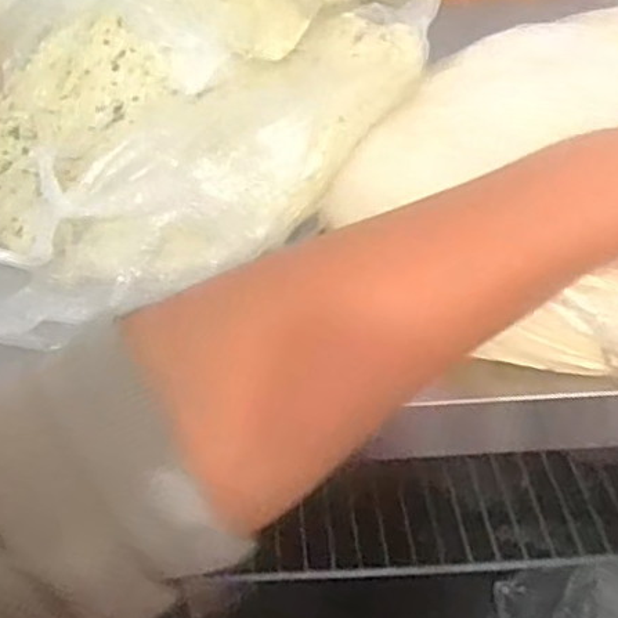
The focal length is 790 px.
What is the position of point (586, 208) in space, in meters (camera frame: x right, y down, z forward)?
(0.090, -0.034, 0.264)

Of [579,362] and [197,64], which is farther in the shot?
[197,64]

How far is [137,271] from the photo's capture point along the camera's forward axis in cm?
39.0

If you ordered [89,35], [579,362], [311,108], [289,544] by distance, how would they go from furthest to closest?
1. [289,544]
2. [89,35]
3. [311,108]
4. [579,362]

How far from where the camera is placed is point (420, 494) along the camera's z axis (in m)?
0.777

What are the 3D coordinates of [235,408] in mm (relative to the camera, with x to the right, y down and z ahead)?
(-23, 30, 251)

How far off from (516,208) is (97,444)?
0.519ft

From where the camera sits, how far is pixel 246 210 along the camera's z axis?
40.8cm

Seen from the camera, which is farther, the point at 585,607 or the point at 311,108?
the point at 585,607

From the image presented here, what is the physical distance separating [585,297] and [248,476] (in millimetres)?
166

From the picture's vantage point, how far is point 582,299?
341mm

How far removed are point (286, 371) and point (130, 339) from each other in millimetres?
54

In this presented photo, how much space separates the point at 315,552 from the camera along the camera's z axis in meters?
0.729

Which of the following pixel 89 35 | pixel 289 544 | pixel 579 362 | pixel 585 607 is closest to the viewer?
pixel 579 362

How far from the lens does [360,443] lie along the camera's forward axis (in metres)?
0.298

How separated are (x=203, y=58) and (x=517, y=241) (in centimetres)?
26.0

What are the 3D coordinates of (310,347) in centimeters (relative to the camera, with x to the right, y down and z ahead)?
(0.0, 1.1, 25.5)

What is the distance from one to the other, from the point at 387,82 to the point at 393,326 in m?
0.200

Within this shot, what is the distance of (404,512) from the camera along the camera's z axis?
772 millimetres

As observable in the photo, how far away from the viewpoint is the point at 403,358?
27.3 centimetres

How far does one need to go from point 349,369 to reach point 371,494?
530 mm

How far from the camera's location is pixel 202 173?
40.7cm

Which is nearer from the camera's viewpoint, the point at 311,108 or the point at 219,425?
the point at 219,425
